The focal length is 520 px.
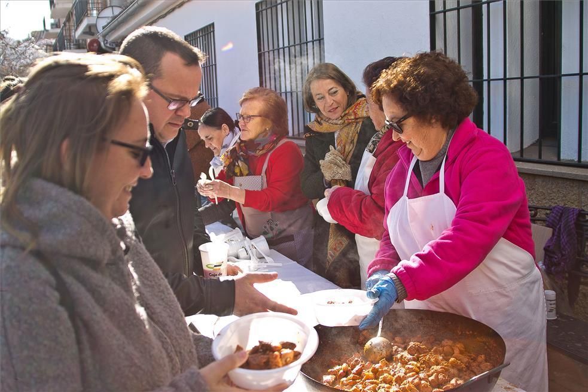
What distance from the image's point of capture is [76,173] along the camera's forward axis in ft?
3.35

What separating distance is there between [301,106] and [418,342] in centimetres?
545

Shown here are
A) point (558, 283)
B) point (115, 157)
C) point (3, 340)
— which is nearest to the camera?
point (3, 340)

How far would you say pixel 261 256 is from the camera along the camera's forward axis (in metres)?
3.44

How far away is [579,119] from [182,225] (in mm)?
2997

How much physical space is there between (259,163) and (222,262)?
1.25 m

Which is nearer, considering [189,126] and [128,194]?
[128,194]

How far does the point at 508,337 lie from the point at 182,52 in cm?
176

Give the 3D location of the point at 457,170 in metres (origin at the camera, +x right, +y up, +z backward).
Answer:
(0.65, 0.10, -2.07)

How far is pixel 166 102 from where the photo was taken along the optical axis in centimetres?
210

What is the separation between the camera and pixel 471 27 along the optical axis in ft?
14.6

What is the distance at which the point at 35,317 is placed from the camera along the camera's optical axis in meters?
0.91

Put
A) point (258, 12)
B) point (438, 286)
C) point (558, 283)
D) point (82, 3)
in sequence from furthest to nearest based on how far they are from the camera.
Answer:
1. point (82, 3)
2. point (258, 12)
3. point (558, 283)
4. point (438, 286)

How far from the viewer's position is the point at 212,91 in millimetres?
10695

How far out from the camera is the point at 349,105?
3.68 metres

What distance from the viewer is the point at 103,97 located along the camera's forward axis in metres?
1.06

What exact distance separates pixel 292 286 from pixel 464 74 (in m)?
1.43

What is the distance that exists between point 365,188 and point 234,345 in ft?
6.01

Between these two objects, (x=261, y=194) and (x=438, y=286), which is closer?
(x=438, y=286)

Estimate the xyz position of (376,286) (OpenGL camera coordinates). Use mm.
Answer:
(305, -334, -1926)

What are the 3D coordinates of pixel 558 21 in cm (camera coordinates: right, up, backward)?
(203, 133, -399)

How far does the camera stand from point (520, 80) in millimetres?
4098

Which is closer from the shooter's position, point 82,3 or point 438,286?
point 438,286
